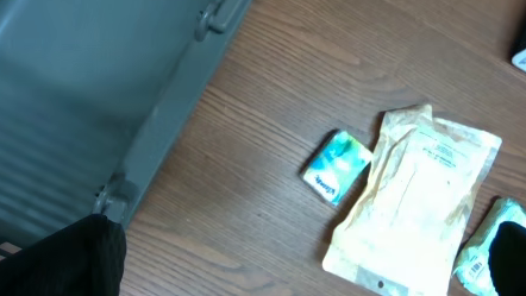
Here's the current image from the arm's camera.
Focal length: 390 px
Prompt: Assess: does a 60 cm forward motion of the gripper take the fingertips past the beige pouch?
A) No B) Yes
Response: B

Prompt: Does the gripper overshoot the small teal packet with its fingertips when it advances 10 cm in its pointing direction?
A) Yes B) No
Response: B

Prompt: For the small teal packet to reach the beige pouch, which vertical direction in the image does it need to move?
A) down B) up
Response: A

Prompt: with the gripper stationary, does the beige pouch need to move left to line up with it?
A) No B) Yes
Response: B

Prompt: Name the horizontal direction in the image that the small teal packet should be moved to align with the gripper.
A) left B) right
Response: A

